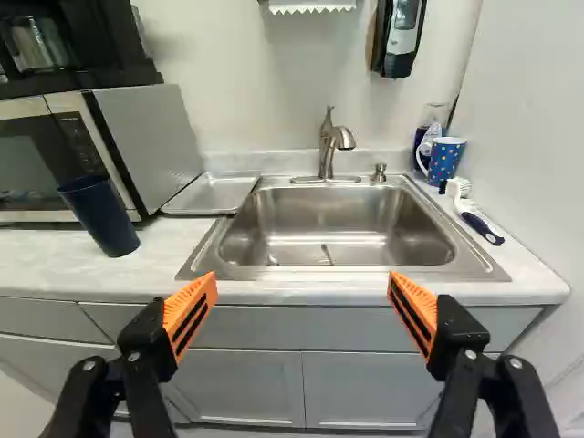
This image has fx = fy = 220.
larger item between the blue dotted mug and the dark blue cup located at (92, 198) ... The dark blue cup.
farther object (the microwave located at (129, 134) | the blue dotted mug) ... The blue dotted mug.
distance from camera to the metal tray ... 29.1 inches.
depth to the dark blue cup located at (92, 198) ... 15.8 inches.
